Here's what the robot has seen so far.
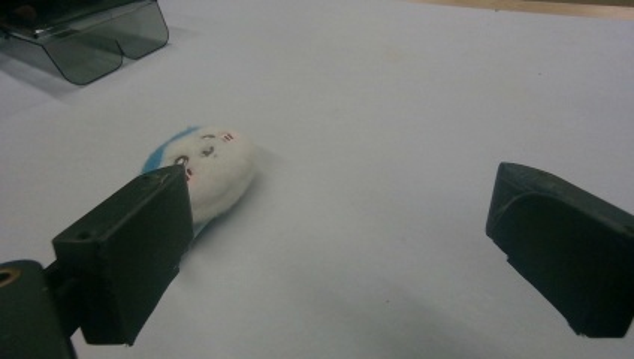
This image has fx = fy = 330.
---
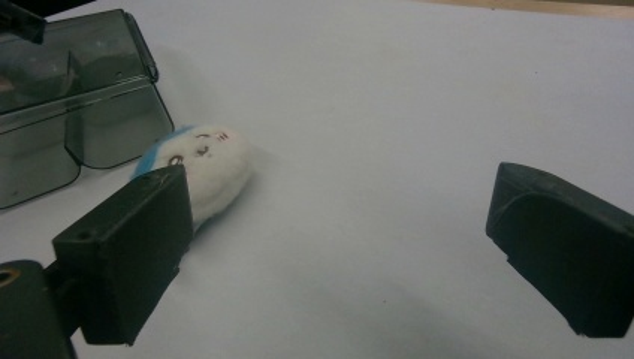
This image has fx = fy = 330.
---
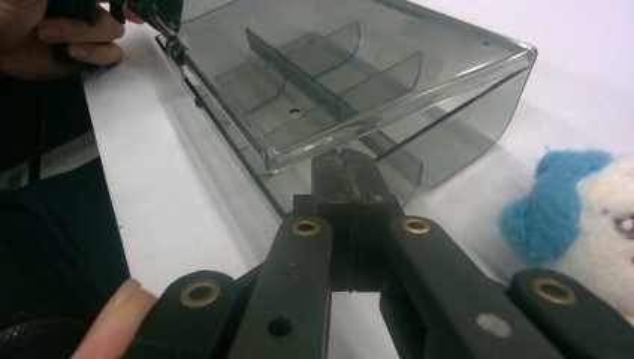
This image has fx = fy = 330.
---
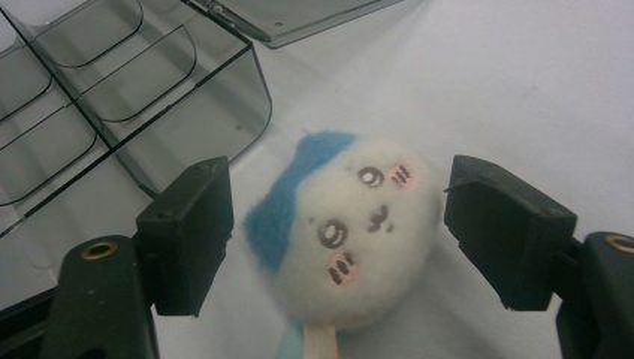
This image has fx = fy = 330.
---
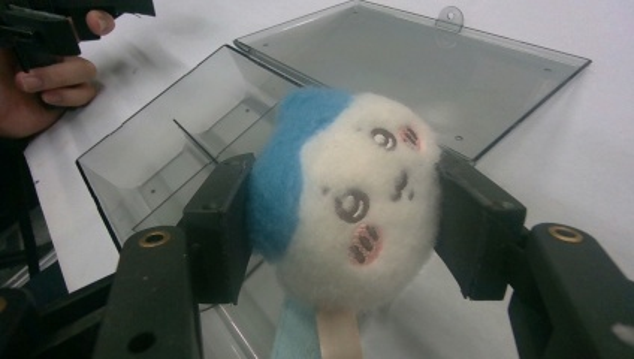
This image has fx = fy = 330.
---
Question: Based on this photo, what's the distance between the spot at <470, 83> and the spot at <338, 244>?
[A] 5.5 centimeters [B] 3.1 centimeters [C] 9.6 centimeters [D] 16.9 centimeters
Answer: [D]

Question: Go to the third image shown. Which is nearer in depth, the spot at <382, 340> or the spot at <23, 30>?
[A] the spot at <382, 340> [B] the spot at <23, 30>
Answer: [A]

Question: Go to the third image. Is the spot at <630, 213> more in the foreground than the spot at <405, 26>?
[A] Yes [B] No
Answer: [A]

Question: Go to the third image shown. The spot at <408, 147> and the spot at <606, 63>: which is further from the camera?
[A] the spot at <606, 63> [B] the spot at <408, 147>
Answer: [A]

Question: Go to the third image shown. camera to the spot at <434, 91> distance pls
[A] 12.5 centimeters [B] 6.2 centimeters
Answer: [A]

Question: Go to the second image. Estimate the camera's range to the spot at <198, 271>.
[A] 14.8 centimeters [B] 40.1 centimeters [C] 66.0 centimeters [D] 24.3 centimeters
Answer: [A]

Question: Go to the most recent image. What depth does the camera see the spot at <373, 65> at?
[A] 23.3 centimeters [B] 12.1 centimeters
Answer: [A]

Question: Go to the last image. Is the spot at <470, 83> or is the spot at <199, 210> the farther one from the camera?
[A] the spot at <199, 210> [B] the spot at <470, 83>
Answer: [B]

